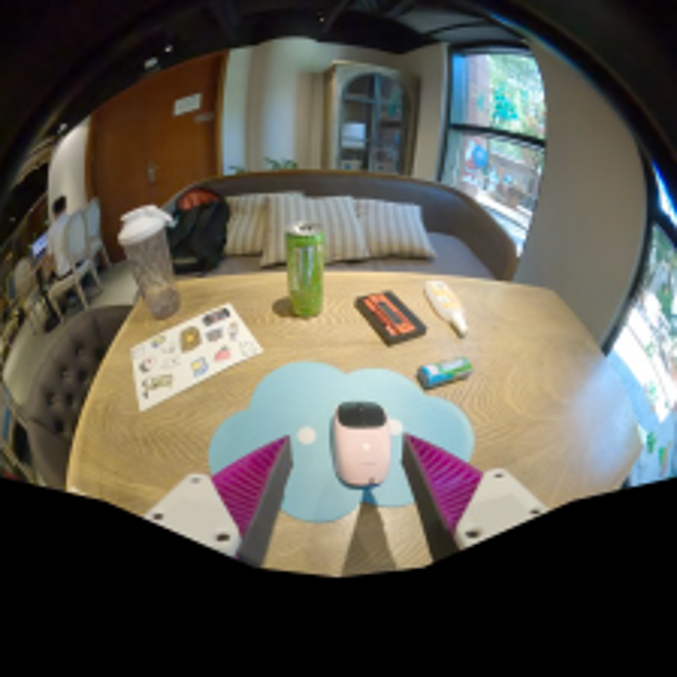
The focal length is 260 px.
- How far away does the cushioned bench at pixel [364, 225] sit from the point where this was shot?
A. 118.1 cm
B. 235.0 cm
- A.
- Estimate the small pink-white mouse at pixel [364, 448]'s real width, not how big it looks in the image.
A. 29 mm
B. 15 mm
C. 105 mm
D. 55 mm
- D.
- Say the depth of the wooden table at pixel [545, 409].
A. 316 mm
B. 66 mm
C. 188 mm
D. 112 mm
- A.
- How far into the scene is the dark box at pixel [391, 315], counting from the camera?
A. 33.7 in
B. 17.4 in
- B.
